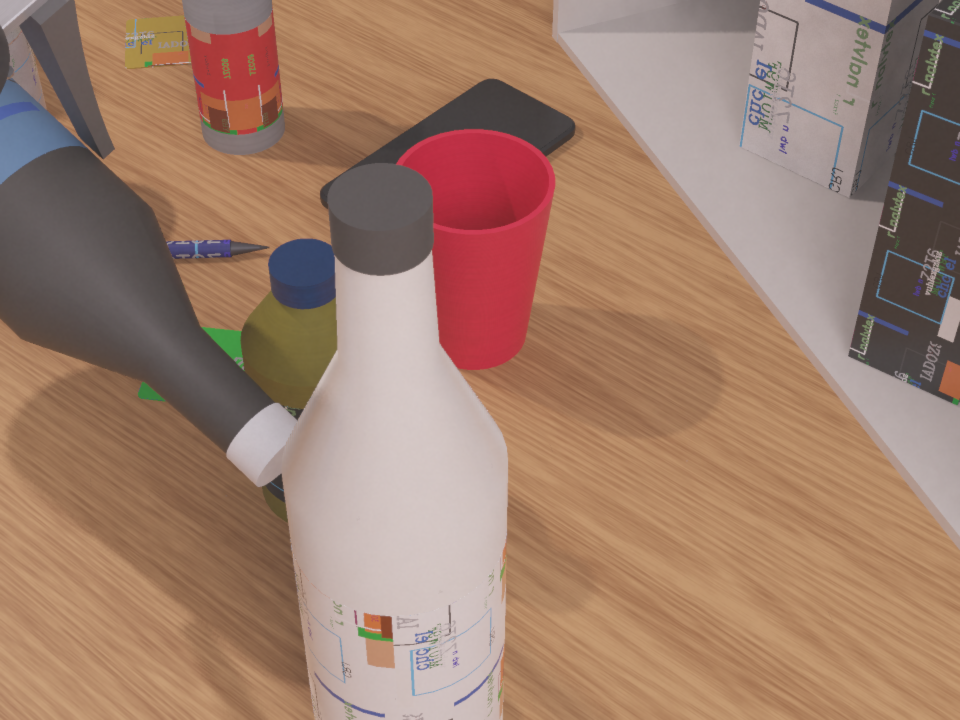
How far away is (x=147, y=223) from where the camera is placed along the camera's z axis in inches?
25.90

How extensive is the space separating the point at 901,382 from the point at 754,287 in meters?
0.099

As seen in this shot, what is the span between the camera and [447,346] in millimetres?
819

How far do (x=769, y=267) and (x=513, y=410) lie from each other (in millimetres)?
171

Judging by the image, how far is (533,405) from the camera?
0.812 metres

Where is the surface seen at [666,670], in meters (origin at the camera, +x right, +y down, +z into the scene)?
(0.081, 0.135, 0.703)

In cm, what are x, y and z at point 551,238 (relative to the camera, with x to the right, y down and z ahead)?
(4.0, -6.8, 90.0)

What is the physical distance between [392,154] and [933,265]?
1.078ft

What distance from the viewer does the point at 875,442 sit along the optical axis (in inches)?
31.28

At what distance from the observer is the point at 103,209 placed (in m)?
0.642

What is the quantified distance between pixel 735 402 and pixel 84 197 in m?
0.344

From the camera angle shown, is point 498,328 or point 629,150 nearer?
point 498,328

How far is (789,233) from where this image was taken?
89.3 cm

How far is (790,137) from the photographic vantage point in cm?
91.5

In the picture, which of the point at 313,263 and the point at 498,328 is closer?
the point at 313,263

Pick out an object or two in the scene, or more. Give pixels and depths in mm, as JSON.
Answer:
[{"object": "bottle", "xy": [115, 287], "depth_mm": 638}]

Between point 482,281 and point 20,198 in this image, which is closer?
point 20,198

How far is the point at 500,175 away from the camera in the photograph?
81.2 centimetres
